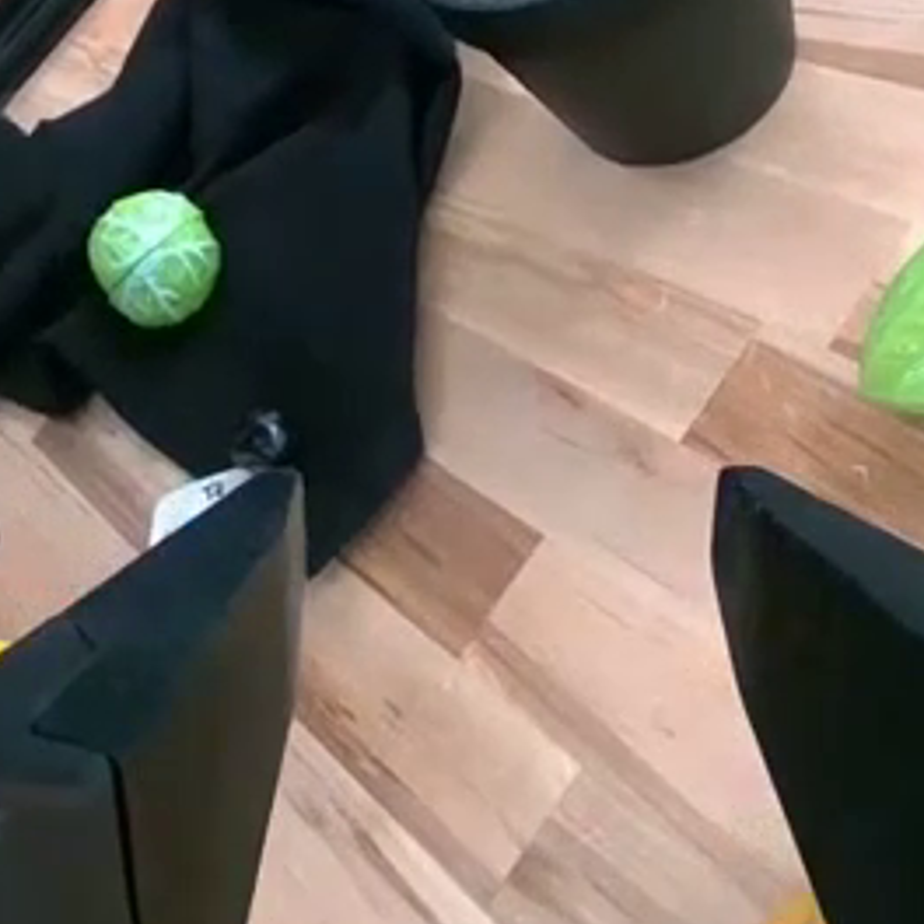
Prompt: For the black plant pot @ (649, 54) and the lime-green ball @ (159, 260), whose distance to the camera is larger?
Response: the lime-green ball

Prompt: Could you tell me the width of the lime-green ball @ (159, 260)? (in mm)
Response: 48 millimeters

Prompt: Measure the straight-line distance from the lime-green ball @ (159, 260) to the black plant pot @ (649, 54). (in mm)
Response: 208 millimeters

